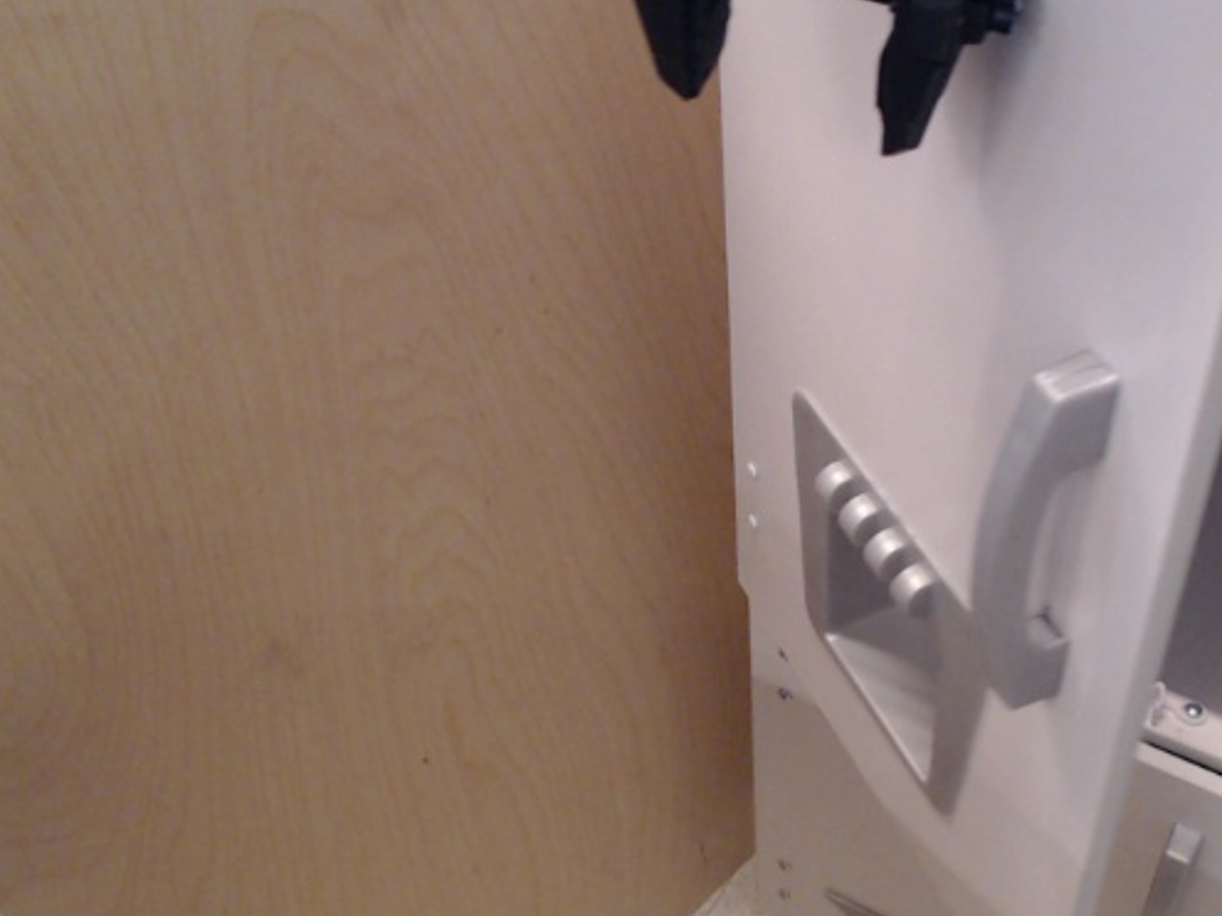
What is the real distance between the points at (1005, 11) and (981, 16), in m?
0.006
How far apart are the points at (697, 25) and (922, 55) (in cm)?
6.3
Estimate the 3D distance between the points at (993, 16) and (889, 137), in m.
0.042
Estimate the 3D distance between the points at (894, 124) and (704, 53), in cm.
5.6
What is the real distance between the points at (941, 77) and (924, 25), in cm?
1.6
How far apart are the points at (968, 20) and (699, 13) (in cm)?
7.0
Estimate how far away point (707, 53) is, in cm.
38.4
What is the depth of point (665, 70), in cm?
37.5
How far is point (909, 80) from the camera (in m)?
0.346
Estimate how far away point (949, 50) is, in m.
0.337
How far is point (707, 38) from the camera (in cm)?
38.0
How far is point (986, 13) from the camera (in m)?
0.335
